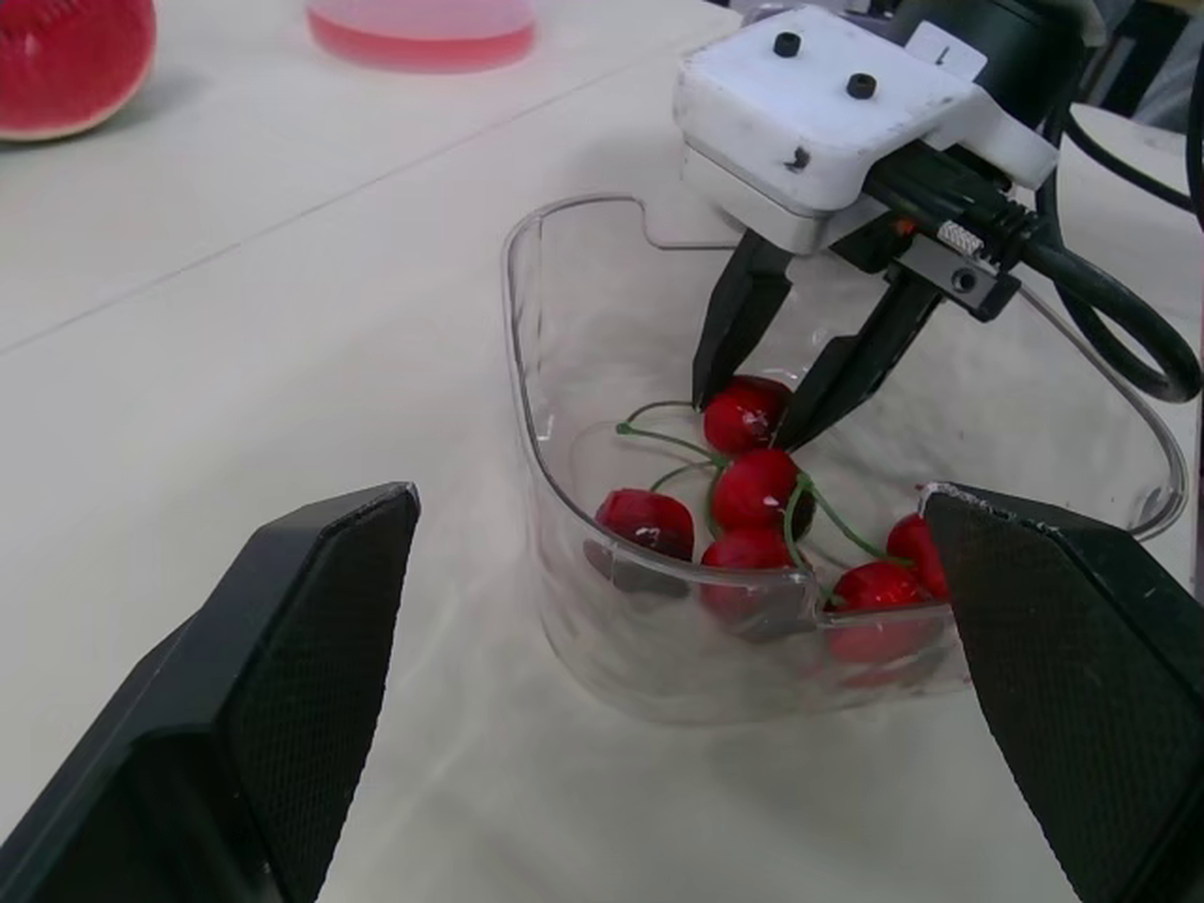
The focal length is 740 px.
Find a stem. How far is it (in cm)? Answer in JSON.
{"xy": [625, 427], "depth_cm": 24.7}
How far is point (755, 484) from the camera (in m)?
0.21
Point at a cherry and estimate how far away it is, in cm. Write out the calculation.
Location: (742, 418)
Edges: (724, 451), (760, 379)
Size in the image = √((760 − 724)² + (451 − 379)²) = 80 px
True size ≈ 2.8 cm
Depth = focal length × true size / size in the image = 740 × 2.8 / 80 = 25.9 cm
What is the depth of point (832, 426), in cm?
25.7
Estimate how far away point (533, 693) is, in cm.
18.3
